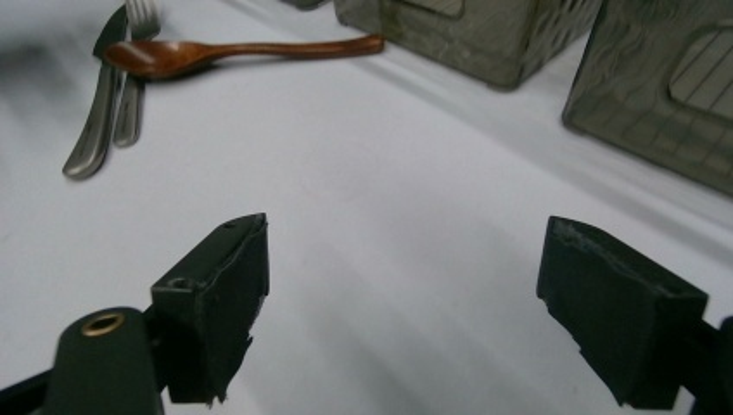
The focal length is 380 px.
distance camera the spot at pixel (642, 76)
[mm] 146 millimeters
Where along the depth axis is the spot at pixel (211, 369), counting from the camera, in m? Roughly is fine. 0.07 meters
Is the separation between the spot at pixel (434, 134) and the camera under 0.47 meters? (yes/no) yes
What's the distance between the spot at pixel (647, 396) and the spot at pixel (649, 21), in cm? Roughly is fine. 13 centimeters
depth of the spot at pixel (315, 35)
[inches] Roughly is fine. 11 inches
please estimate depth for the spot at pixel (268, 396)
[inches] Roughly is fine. 5 inches
